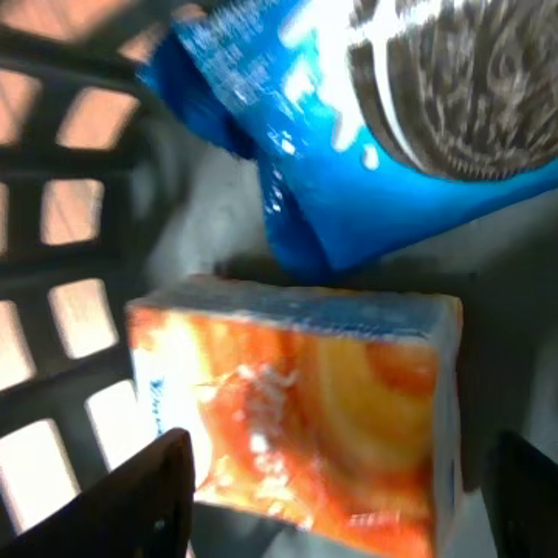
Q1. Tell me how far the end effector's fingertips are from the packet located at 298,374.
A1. The distance separating the packet located at 298,374 from the fingertips is 1.7 cm.

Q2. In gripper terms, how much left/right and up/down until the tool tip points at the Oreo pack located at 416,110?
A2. In the plane at right angles to the fingers, the tool must move to align with the Oreo pack located at 416,110 by 1.3 cm to the right and 6.2 cm up.

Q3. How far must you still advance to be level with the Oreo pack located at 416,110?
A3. Ignoring sideways offset, the Oreo pack located at 416,110 is ahead of the fingertips along the gripper's axis by 0.5 cm.

